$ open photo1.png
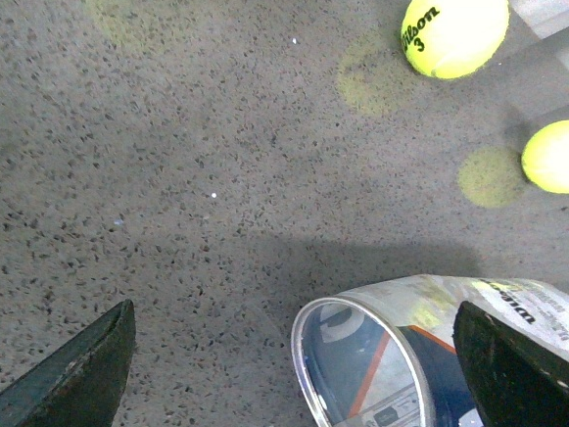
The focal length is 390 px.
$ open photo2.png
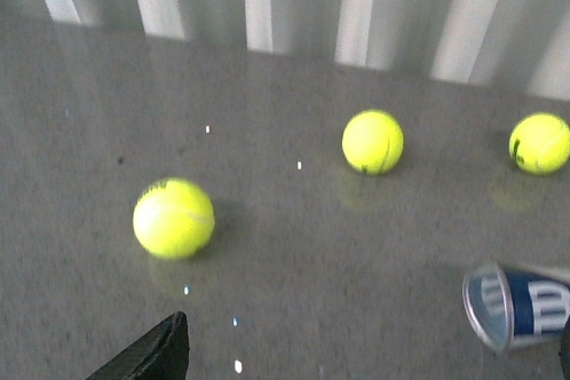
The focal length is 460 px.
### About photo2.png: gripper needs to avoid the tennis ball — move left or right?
right

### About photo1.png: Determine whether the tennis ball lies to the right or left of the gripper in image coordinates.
right

